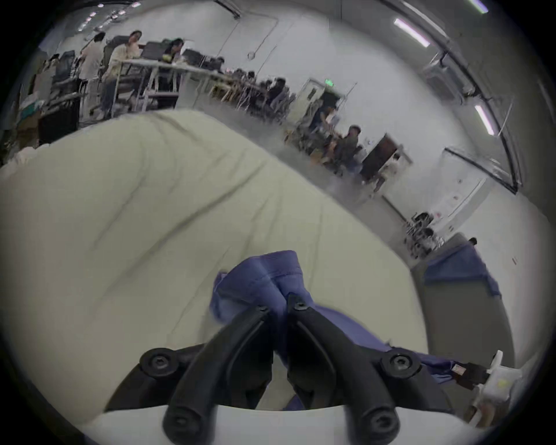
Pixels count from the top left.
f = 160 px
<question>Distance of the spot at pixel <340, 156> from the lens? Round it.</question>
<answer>approx. 350 centimetres</answer>
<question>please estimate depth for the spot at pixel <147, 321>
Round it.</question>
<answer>approx. 18 centimetres</answer>
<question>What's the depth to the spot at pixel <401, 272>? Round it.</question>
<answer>approx. 85 centimetres</answer>
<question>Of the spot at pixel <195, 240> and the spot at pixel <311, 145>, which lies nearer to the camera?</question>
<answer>the spot at pixel <195, 240></answer>
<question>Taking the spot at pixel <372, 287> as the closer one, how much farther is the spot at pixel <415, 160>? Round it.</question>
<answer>approx. 427 centimetres</answer>
